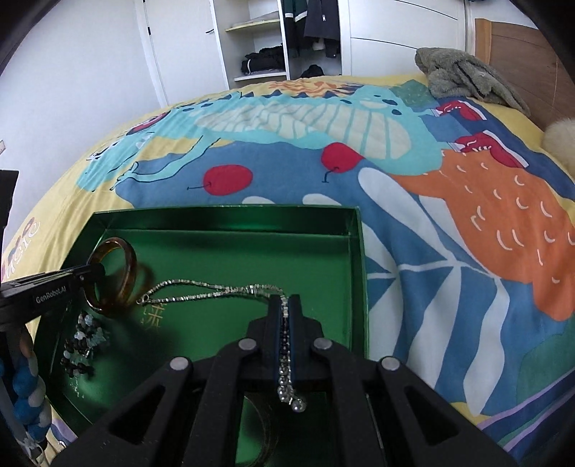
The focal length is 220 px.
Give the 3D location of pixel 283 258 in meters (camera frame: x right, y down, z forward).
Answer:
(-0.001, 0.012, 0.169)

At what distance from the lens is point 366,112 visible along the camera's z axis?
0.353 m

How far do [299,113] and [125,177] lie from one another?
1.097 feet

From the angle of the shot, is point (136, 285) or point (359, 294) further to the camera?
point (136, 285)

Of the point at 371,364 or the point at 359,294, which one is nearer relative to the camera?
the point at 371,364

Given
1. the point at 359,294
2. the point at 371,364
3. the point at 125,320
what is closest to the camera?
the point at 371,364

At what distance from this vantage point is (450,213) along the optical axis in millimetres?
165

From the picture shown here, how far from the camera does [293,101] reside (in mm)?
429

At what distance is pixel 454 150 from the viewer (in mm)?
238

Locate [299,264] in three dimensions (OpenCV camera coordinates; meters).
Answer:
(0.011, 0.017, 0.165)

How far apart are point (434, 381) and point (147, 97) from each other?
264.3 centimetres

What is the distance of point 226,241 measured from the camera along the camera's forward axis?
0.606 ft

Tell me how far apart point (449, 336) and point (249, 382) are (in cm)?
12.3

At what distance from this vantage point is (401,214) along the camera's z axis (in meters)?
0.157

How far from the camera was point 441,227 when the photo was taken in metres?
0.159

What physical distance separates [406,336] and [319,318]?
0.060 m

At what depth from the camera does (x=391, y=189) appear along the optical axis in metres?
0.172

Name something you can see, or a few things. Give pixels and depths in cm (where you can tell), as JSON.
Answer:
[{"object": "silver chain", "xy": [201, 287]}, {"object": "bead bracelet", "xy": [81, 345]}, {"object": "crumpled garment", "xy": [464, 75]}, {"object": "wardrobe", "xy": [273, 40]}, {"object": "box", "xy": [230, 216], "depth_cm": 17.5}, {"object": "headboard", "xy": [521, 47]}]
